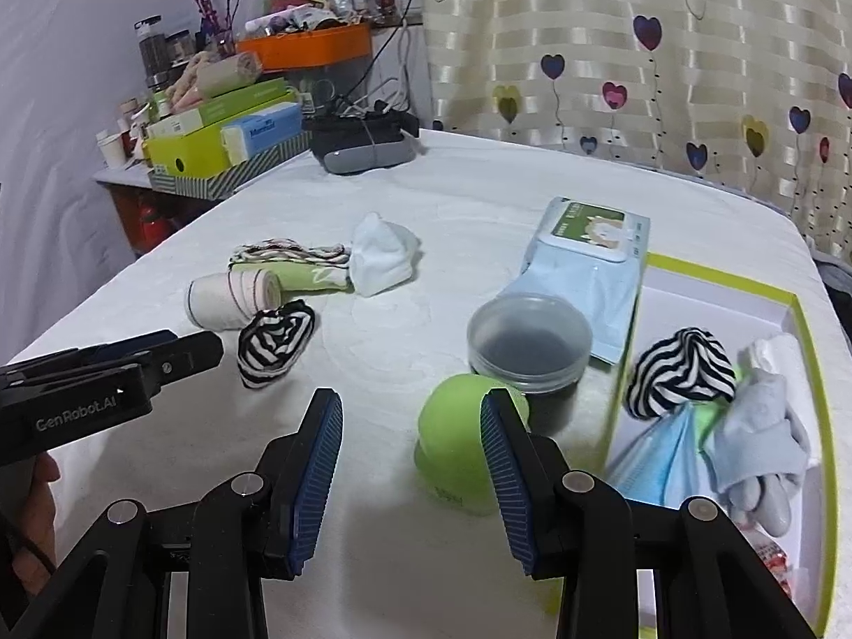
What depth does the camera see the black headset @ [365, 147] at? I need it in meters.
0.561 meters
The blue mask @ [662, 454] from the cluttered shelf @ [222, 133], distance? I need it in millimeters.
722 millimeters
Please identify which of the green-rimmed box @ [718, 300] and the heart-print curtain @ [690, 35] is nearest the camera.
the green-rimmed box
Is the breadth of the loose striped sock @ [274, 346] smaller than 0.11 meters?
yep
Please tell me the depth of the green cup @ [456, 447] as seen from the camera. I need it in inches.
6.9 inches
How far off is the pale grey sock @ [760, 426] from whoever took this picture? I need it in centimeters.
15.3 centimeters
